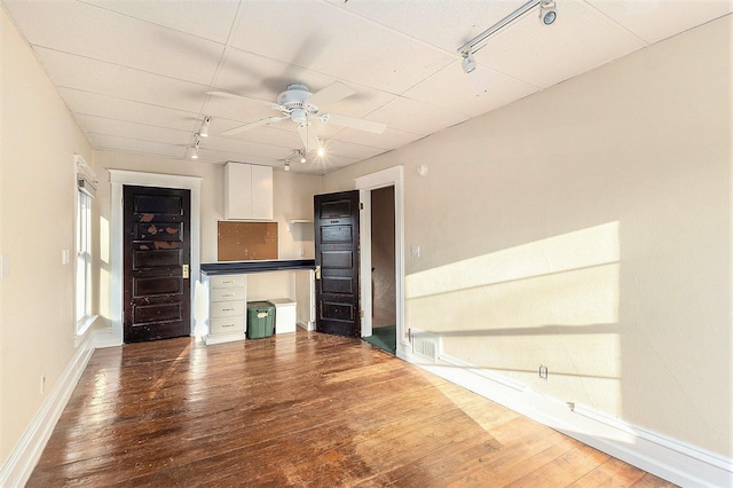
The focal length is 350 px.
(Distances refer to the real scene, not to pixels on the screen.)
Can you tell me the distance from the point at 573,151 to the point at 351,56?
166 centimetres

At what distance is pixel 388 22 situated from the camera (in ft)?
6.12

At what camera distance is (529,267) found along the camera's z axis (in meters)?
2.77

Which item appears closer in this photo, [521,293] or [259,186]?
[521,293]

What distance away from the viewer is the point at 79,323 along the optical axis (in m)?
3.83

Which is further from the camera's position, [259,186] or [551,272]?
[259,186]

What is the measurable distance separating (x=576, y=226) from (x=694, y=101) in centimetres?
90

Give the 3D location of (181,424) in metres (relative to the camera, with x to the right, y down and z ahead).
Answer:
(-1.36, 1.33, 2.61)

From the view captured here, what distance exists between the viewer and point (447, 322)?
3.53 meters

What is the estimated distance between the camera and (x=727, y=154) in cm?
183

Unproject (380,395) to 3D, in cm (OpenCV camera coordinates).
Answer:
(13, 133, 310)

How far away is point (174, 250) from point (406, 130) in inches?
140

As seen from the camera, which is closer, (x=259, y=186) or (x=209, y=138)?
(x=209, y=138)

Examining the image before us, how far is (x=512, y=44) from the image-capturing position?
2066 millimetres

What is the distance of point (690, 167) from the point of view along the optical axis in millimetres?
1954

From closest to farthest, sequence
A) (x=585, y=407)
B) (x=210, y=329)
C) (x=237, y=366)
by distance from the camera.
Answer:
1. (x=585, y=407)
2. (x=237, y=366)
3. (x=210, y=329)

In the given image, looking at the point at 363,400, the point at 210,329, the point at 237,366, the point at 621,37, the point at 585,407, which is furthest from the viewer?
the point at 210,329

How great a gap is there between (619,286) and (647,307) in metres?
0.18

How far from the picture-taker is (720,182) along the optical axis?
1851 millimetres

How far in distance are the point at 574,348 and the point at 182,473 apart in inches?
104

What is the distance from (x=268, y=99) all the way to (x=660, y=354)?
3.14m

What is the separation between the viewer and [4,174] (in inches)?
71.2

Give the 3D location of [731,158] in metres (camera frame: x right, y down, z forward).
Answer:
(1.87, -0.44, 1.82)
